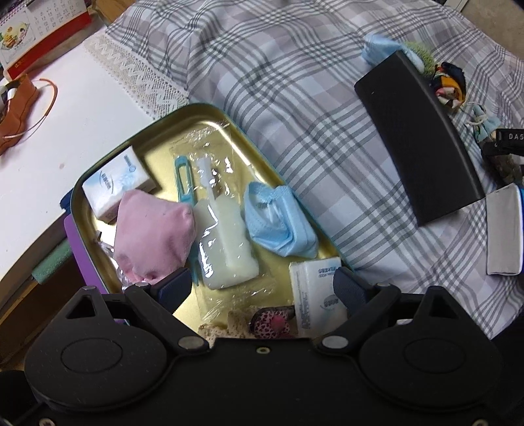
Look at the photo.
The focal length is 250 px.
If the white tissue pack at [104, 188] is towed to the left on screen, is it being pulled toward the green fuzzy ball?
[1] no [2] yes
1
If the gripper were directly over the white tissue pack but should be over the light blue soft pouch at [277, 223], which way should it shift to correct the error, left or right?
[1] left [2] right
2
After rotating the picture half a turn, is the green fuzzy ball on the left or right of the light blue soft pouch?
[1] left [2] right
1
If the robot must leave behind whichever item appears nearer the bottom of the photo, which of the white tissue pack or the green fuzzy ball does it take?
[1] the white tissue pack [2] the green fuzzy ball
2
